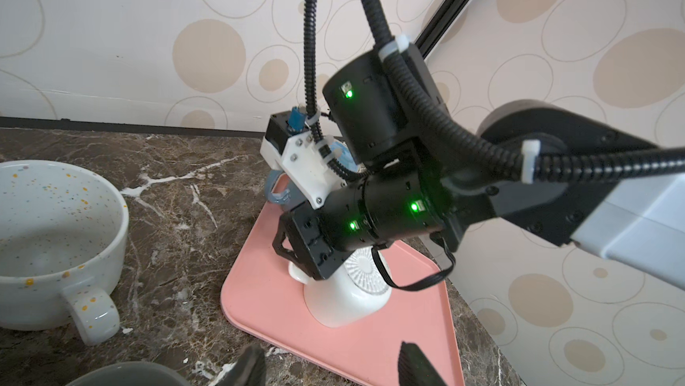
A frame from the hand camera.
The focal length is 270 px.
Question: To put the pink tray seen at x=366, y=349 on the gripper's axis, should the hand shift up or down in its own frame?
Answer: Go down.

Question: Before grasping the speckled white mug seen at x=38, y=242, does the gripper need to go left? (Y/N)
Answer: Y

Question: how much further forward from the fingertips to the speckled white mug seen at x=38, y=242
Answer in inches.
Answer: Approx. 5.1 in.

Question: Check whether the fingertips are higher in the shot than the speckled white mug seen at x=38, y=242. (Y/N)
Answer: N.

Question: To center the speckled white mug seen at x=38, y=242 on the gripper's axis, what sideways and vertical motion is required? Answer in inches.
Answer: Move 9.7 in left and 1.4 in down.

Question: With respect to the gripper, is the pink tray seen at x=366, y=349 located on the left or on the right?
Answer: I'd say right.

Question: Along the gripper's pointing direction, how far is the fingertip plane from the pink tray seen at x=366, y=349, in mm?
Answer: 178 mm from the fingertips.

